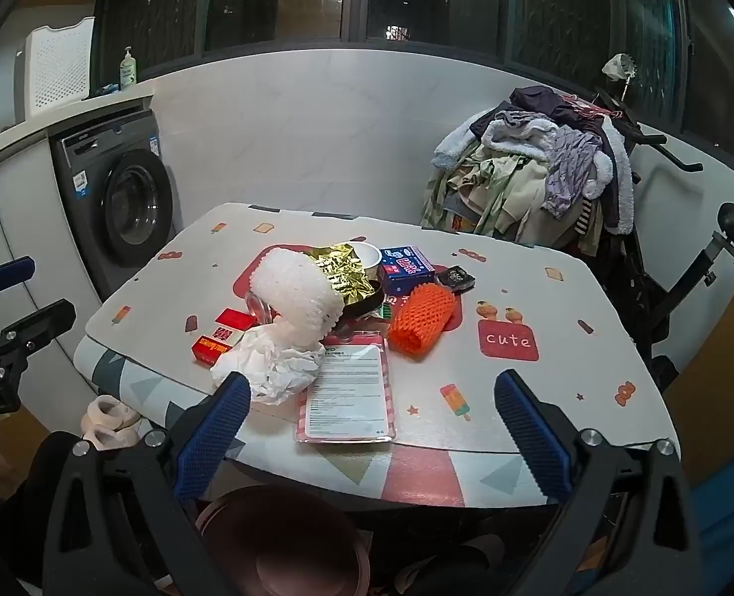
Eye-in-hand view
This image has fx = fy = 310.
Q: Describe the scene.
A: A table with a white, patterned cover holds a pile of packaging, including small boxes, foam netting, gold foil and a crumpled white bag. Two dark gripper fingers with blue pads reach in from the bottom, above a bin. A washing machine stands on the left, and a heap of clothes is piled on the right.
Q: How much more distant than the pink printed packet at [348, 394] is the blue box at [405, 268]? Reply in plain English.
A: My estimate is 15.0 cm.
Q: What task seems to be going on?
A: The gripper seems to be clearing packaging waste off the table, probably into the bin below.
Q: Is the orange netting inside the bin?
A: No, it is on the table.
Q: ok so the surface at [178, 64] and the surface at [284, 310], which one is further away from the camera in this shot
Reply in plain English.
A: I think the surface at [178, 64].
